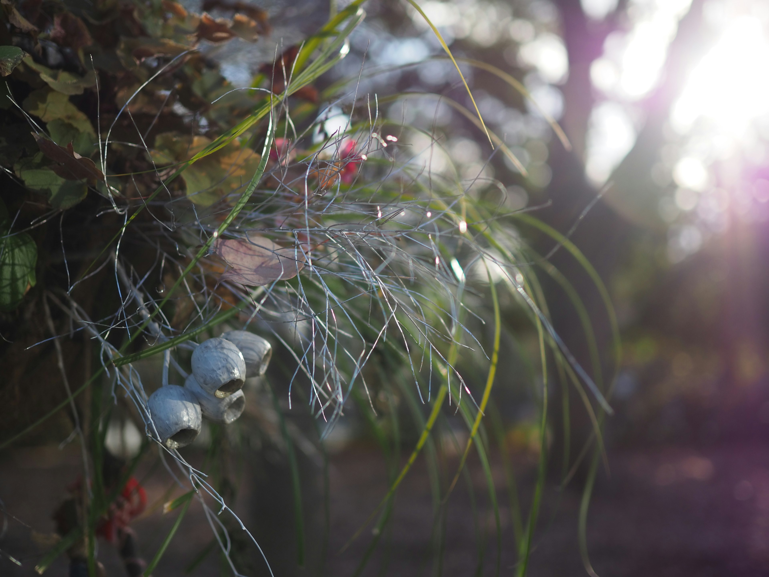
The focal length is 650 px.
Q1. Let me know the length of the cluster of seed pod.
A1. About 4.6 cm

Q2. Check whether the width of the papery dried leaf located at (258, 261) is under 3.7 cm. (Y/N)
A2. Y

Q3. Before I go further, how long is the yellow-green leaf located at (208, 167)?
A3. About 3.9 cm

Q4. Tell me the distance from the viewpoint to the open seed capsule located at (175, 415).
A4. About 20.4 cm

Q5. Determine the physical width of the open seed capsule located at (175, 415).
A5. About 2.0 cm

